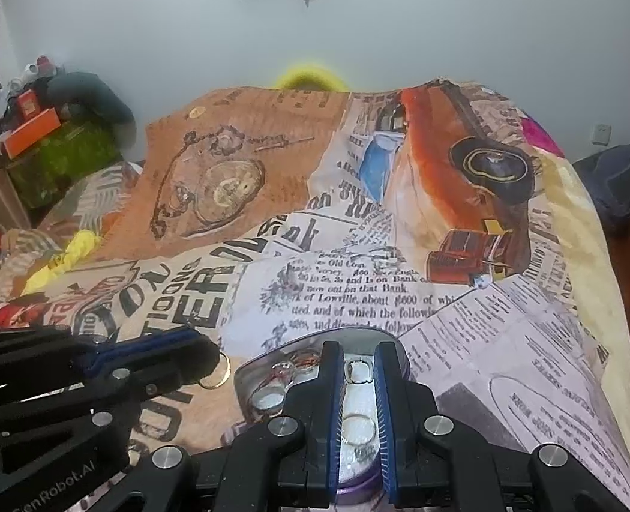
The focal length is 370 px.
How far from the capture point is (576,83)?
1.04 meters

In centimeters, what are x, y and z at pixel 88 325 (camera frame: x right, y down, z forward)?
(-23.4, 6.9, 32.5)

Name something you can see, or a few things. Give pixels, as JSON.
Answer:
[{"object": "ring", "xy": [217, 377]}]

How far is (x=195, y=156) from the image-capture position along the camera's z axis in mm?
611

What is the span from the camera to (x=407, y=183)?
20.83 inches

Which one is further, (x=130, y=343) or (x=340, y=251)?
(x=340, y=251)

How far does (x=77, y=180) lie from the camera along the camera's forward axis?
3.682ft

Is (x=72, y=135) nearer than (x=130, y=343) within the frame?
No

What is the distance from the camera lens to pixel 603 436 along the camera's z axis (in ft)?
0.44

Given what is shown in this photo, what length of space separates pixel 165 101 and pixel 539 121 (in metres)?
1.59

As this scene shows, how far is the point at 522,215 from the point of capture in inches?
18.39

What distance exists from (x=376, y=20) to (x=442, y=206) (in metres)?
0.98

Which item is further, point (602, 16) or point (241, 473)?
point (602, 16)

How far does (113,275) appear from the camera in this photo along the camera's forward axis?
1.588 ft

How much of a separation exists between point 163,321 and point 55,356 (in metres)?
0.16

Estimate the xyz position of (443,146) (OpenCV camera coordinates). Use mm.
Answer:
(213, -186, 581)

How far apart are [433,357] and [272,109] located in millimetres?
616

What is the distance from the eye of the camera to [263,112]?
2.235ft
